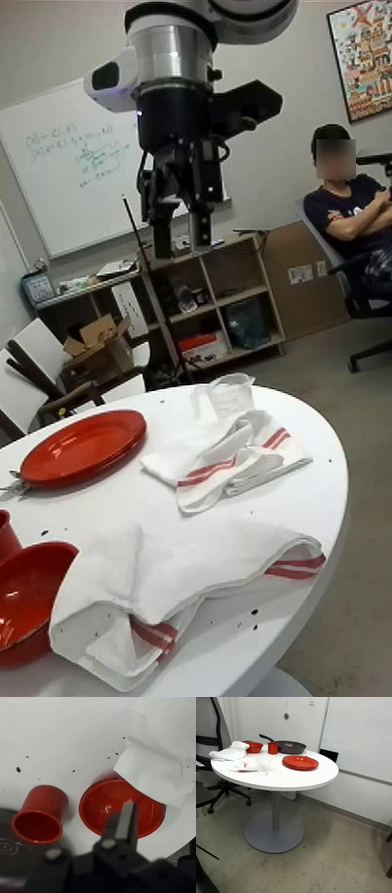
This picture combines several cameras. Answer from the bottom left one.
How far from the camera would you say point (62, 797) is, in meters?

0.630

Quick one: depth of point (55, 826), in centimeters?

63.3

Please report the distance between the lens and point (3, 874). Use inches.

31.5

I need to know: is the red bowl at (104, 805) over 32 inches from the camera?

no

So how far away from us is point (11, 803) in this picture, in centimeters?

67.9

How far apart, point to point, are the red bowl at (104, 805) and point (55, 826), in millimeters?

102

